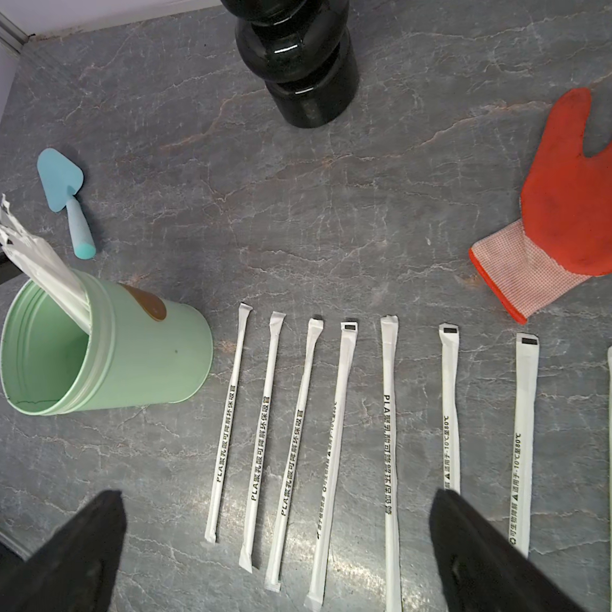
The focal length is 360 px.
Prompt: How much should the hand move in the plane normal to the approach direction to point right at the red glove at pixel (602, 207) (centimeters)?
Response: The in-plane displacement from the gripper axis to the red glove at pixel (602, 207) amounts to 24.0 cm to the right and 3.3 cm up.

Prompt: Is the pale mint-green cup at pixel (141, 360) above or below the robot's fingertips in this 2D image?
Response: The pale mint-green cup at pixel (141, 360) appears above the robot's fingertips in the 2D image.

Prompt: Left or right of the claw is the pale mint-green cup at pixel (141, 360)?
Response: My answer: left.

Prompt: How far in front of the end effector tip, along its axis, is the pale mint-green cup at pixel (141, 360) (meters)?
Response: About 0.184 m, forward only.

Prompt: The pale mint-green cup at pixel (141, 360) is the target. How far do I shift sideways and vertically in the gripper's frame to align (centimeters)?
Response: You'd move 11.1 cm to the left and 7.9 cm down.

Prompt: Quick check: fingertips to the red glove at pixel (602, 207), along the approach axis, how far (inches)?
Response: Looks like 8.1 in.

